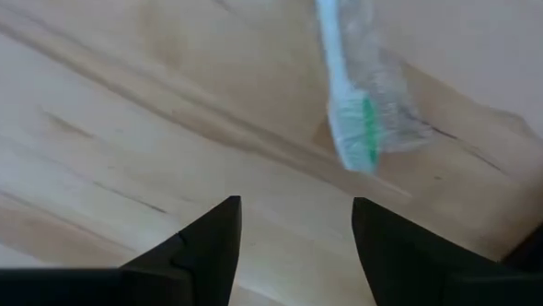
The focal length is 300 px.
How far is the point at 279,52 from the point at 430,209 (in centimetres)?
9.5

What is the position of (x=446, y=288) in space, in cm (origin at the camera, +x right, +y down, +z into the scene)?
(3.4, 2.6, 5.7)

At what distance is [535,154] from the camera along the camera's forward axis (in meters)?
0.121

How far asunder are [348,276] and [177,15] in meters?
0.142

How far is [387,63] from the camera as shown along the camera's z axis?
4.44 inches

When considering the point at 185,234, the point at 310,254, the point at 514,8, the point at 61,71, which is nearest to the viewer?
the point at 185,234

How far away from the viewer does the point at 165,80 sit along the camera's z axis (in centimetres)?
12.2

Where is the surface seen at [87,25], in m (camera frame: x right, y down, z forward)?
(-0.072, -0.050, 0.116)

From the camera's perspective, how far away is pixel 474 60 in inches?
4.34

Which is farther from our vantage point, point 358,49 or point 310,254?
point 310,254

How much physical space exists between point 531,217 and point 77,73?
8.05 inches

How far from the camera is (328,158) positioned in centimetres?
12.9

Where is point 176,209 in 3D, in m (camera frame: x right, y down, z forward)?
(-0.046, 0.027, 0.144)

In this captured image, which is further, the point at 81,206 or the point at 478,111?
the point at 81,206

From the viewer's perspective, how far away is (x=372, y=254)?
88 mm

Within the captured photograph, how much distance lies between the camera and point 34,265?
0.165 m

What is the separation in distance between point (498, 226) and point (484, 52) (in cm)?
7.7

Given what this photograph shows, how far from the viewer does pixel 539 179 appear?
124 mm

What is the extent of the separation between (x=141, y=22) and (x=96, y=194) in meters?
0.084

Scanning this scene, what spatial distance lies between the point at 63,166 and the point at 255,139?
0.306 ft

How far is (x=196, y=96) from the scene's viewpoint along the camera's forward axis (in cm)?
12.3

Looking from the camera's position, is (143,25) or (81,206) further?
(81,206)

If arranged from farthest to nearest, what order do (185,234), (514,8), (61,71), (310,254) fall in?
(310,254)
(61,71)
(514,8)
(185,234)
